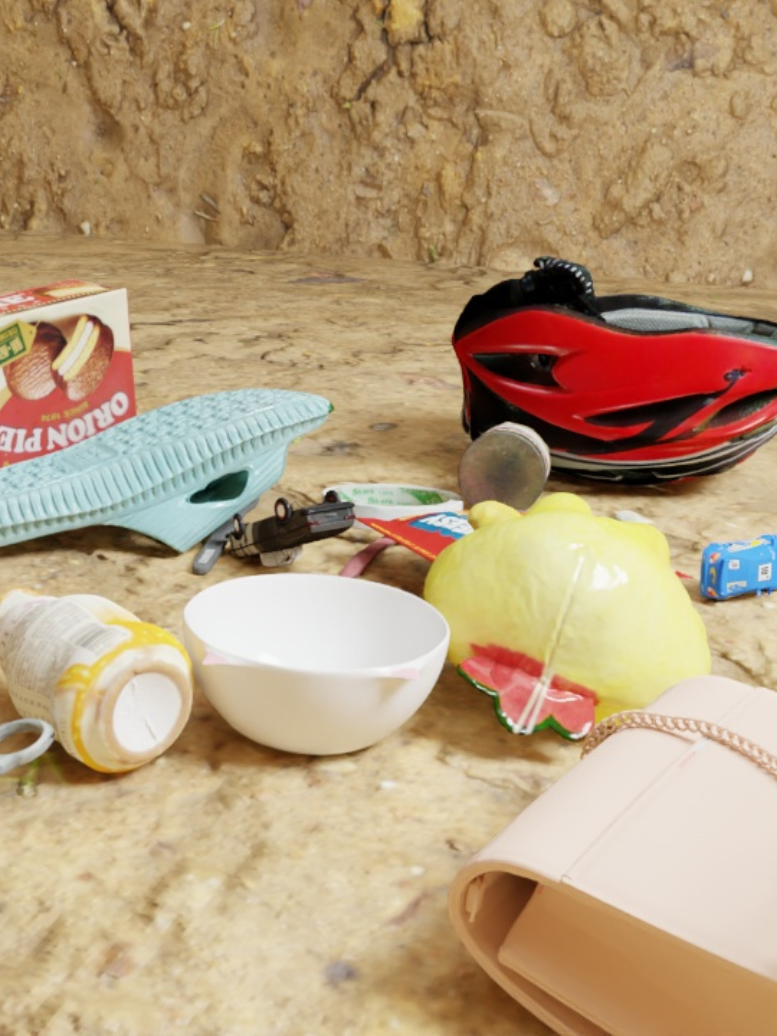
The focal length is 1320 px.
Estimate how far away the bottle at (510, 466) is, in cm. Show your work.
Edges: (458, 466), (550, 466)
Real span parallel to the image plane ~ 6.2 cm
Apparent span = 550 - 458 = 92 px
Distance = focal length * real span / apparent span = 1320 * 6.2 / 92 = 89.0 cm
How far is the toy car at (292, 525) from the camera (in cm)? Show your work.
Edges: (234, 556), (338, 497)
Real span parallel to the image plane ~ 7.0 cm
Apparent span = sqrt((338 - 234)**2 + (556 - 497)**2) = 120 px
Distance = focal length * real span / apparent span = 1320 * 7.0 / 120 = 77.0 cm
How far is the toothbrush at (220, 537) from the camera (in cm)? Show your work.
Edges: (257, 501), (191, 572)
Real span parallel to the image plane ~ 6.2 cm
Apparent span = sqrt((257 - 191)**2 + (572 - 501)**2) = 97 px
Distance = focal length * real span / apparent span = 1320 * 6.2 / 97 = 84.4 cm
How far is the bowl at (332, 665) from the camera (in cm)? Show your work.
Edges: (184, 645), (448, 645)
Real span parallel to the image plane ~ 11.5 cm
Apparent span = 448 - 184 = 264 px
Distance = focal length * real span / apparent span = 1320 * 11.5 / 264 = 57.5 cm
